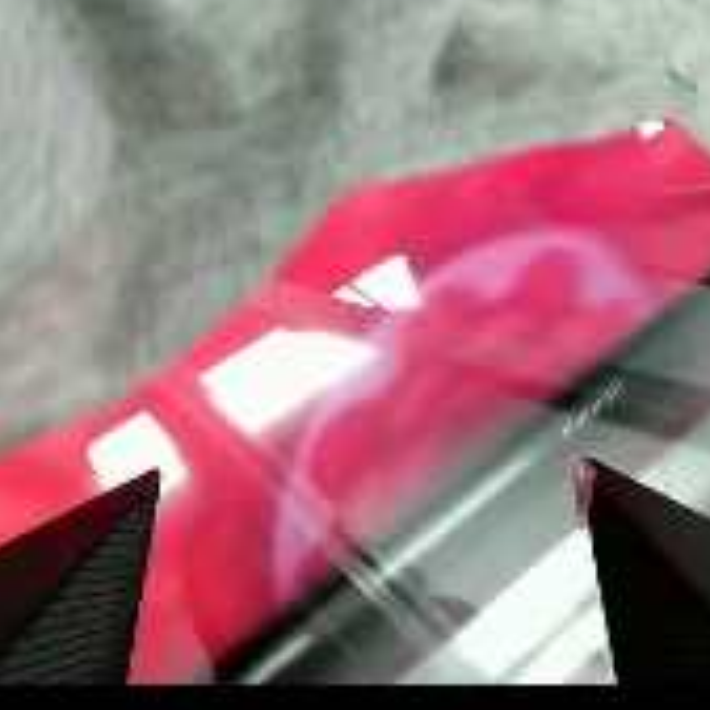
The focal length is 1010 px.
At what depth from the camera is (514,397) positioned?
302 mm

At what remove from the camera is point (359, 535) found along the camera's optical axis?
28.1cm

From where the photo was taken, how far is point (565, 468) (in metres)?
0.32

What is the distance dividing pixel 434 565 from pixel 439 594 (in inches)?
0.44

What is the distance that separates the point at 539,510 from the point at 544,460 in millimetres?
16

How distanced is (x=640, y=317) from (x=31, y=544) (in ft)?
0.85

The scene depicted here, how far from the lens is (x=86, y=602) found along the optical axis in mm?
98

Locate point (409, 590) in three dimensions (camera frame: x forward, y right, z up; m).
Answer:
(0.303, 0.016, -0.071)

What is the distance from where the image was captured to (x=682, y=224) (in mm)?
312

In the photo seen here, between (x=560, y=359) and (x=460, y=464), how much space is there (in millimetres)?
45

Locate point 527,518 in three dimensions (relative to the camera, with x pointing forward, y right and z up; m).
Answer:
(0.317, 0.054, -0.052)

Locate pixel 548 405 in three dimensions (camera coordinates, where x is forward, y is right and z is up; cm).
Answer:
(31.5, 6.0, -1.6)

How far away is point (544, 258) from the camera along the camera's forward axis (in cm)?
27.8

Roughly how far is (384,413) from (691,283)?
131 millimetres

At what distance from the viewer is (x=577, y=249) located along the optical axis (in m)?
0.29

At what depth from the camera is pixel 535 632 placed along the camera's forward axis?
0.34 meters

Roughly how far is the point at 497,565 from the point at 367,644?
0.157 feet

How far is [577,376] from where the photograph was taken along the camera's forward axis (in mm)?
318
